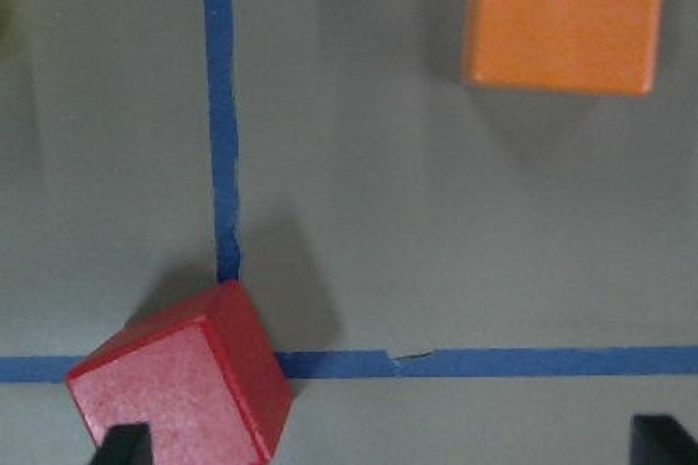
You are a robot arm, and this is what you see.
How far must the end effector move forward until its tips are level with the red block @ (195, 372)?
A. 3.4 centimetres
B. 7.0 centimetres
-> B. 7.0 centimetres
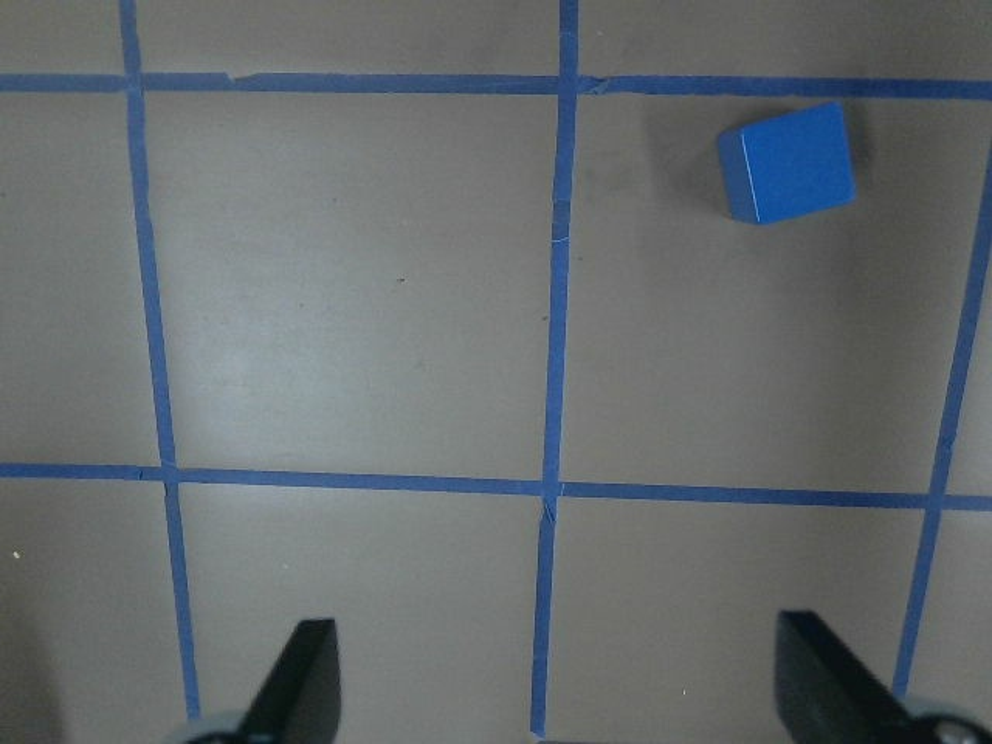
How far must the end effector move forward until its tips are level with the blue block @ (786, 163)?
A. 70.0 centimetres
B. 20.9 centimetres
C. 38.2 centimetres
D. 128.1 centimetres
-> B. 20.9 centimetres
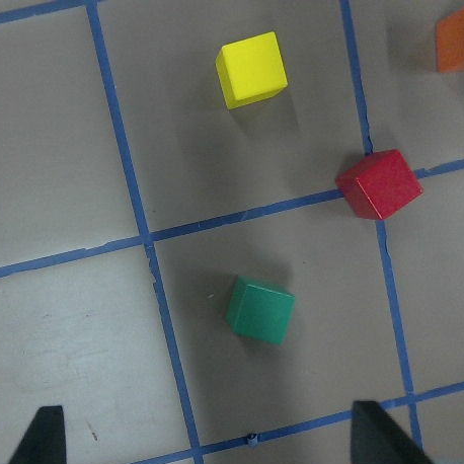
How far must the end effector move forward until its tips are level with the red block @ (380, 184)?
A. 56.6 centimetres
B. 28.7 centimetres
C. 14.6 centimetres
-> B. 28.7 centimetres
